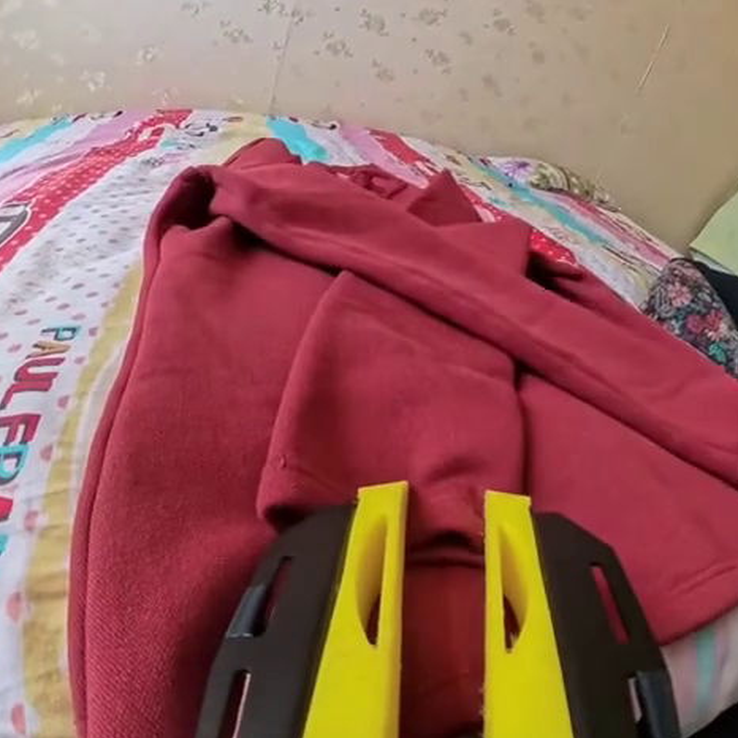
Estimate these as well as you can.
Would point (491, 130) be farther from the viewpoint than point (89, 228)? Return a boolean.
true
So is point (284, 244) further from the camera than 20 centimeters, would you say? Return a boolean.
true
how far is point (566, 635) from point (589, 197) in real life
Use centimeters. Digits only.
180.3
So how far away from us is point (566, 635) in this picture, in centimeters? Digits only.
6.7
What's farther from the viewpoint: point (217, 271) or point (670, 159)?
point (670, 159)
Report the point-to-point distance between point (89, 228) and point (284, 244). Use centimeters. Digits only.
19.8
